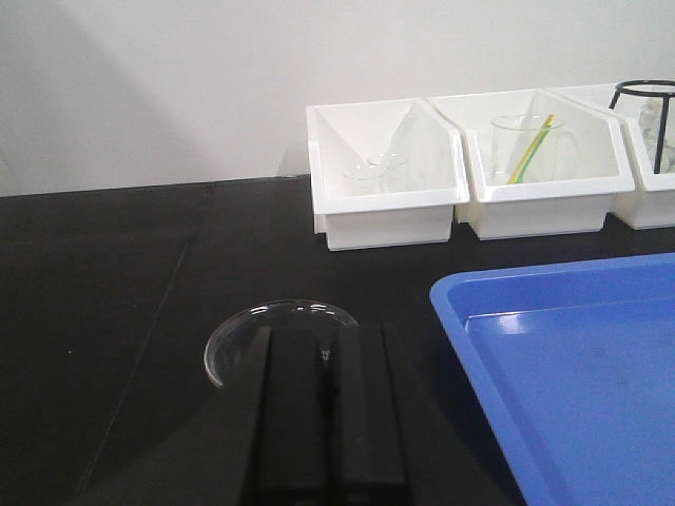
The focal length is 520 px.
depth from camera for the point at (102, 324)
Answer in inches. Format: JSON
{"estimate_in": 17.9}

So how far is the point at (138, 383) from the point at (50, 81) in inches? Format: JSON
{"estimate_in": 20.8}

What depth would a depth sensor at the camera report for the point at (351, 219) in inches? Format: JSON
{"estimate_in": 20.5}

